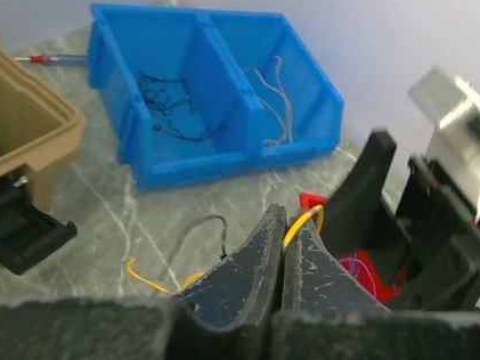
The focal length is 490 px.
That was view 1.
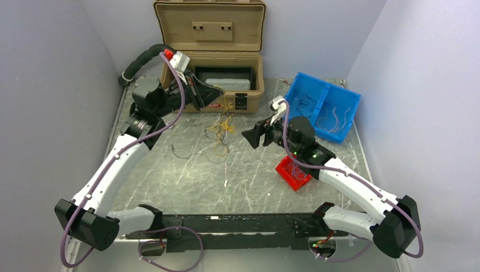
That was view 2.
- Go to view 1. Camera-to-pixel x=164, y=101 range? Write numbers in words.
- Seventy-four centimetres
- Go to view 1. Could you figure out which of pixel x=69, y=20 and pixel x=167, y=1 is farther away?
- Pixel x=167, y=1
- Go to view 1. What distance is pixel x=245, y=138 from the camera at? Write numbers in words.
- Sixty-five centimetres
